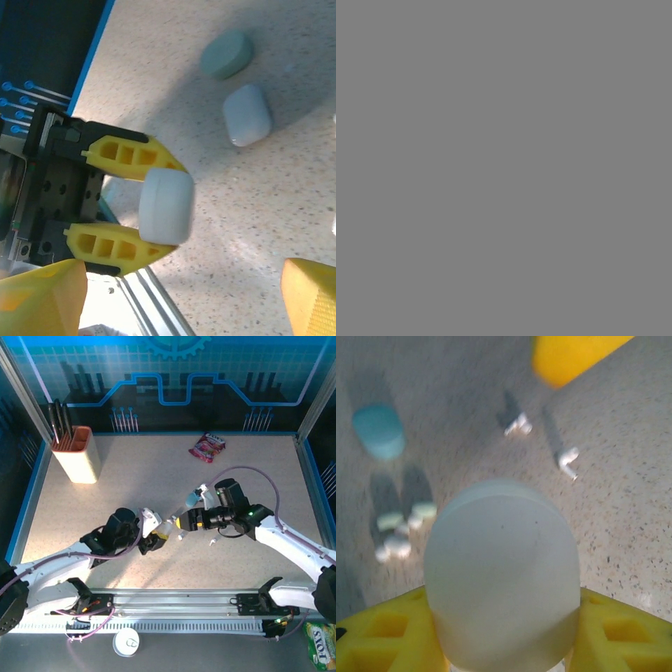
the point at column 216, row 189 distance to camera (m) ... 0.300
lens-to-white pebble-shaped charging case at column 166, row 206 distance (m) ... 0.142
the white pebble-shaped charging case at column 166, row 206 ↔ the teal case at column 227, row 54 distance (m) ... 0.211
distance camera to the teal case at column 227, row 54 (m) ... 0.286
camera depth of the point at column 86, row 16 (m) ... 0.622
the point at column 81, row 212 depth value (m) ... 0.198
